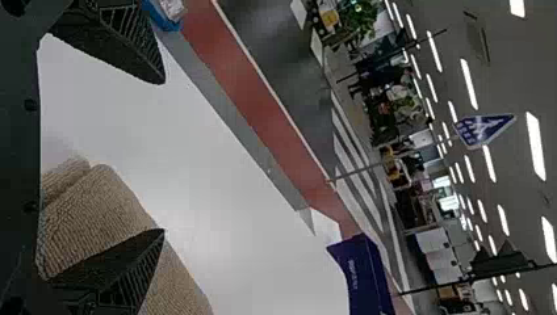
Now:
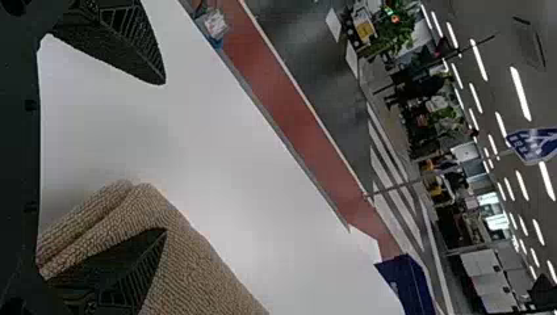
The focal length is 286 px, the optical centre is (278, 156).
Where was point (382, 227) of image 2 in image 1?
[343, 210]
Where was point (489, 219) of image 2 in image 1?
[442, 201]
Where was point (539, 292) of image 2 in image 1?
[478, 262]
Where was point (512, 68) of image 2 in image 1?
[463, 60]
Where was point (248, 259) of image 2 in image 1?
[178, 228]
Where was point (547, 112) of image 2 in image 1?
[491, 101]
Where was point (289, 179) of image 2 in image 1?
[228, 157]
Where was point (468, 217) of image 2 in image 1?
[423, 199]
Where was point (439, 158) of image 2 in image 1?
[398, 144]
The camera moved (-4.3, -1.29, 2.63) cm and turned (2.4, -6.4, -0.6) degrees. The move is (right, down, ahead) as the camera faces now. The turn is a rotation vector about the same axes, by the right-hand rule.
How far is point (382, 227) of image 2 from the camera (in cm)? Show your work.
In image 1: (343, 210)
Lens distortion: small
Corrected for the turn = (343, 210) rotated by (-2.4, 6.4, 0.6) degrees = (378, 225)
Parallax in x = 378 - 382 = -4 px, too small to triangulate
Depth ≈ 384.2 cm
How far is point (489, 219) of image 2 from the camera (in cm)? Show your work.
In image 1: (442, 201)
Lens distortion: small
Corrected for the turn = (442, 201) rotated by (-2.4, 6.4, 0.6) degrees = (489, 219)
Parallax in x = 489 - 489 = 0 px, too small to triangulate
Depth ≈ 747.1 cm
